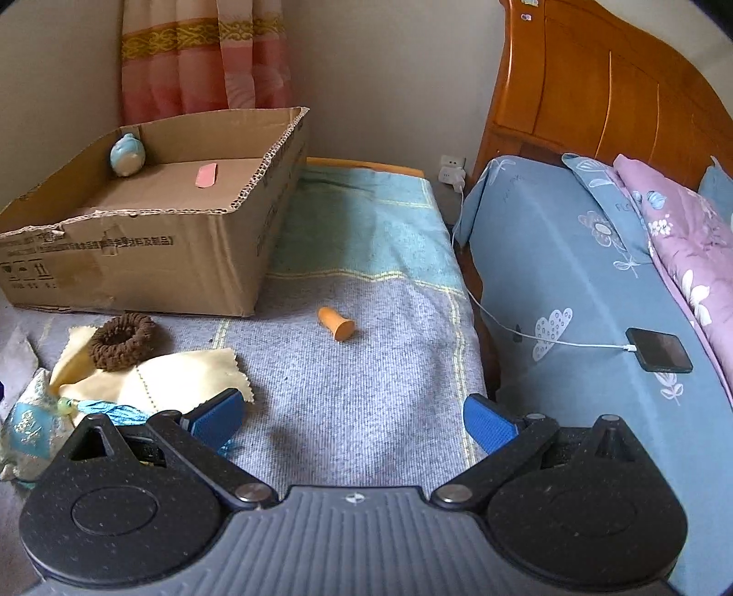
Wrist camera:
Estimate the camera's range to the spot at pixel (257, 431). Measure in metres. Somewhere near 0.160 m.
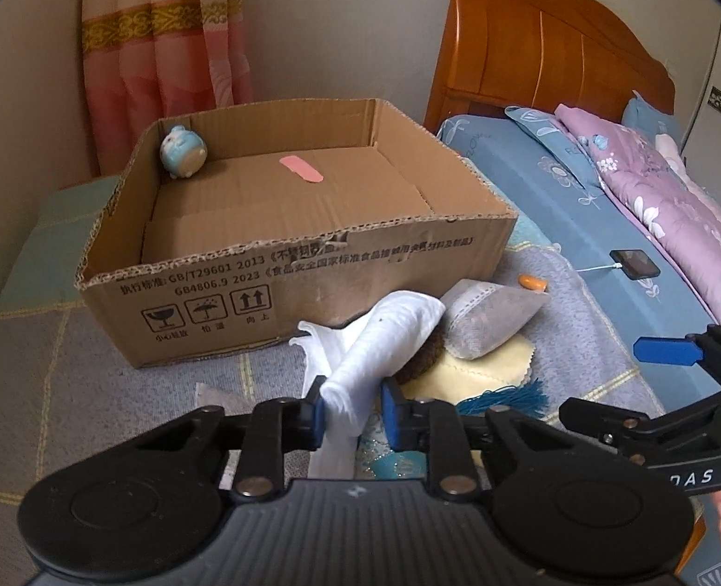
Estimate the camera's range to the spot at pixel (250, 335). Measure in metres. Somewhere near 0.193 m.
